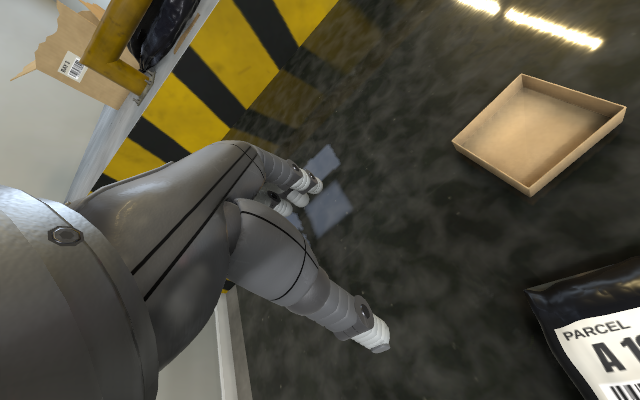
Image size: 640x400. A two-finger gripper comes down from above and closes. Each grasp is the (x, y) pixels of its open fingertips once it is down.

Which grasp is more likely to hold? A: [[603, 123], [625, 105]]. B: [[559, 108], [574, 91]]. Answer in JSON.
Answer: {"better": "B", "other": "off_balance"}

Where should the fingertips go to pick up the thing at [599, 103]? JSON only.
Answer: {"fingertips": [[549, 162], [574, 174]]}

